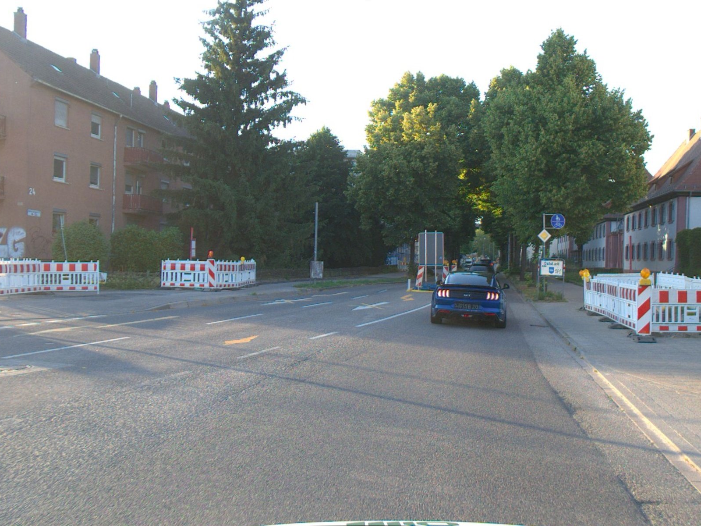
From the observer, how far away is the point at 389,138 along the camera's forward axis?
2393 inches

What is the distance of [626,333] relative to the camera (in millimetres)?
16276

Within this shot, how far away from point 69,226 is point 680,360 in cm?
3380

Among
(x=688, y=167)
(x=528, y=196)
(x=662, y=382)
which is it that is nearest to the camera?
(x=662, y=382)

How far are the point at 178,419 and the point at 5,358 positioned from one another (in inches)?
192

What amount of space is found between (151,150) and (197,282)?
22715mm

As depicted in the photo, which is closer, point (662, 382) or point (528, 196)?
point (662, 382)

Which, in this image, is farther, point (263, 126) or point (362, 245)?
point (362, 245)

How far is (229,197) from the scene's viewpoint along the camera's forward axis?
3880 cm

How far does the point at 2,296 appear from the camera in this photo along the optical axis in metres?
21.3

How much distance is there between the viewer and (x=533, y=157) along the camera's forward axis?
28908 millimetres

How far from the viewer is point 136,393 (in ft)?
26.0

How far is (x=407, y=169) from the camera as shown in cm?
5148

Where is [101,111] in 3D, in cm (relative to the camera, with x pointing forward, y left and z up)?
(4115, 1439, 833)

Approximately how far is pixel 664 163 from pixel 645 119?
50.3 meters

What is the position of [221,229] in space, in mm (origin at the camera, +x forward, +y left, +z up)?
(42238, 7697, 1930)

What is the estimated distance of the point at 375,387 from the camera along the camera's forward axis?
28.5 feet

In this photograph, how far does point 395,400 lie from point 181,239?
3305 cm

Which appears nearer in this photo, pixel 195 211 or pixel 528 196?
pixel 528 196

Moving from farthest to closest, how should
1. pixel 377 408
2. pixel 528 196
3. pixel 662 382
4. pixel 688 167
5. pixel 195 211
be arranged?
pixel 688 167, pixel 195 211, pixel 528 196, pixel 662 382, pixel 377 408

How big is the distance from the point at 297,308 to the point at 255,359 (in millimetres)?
10188

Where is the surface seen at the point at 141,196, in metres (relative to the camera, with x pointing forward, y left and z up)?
(43.91, 12.87, 3.93)

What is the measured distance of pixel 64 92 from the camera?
36796 mm
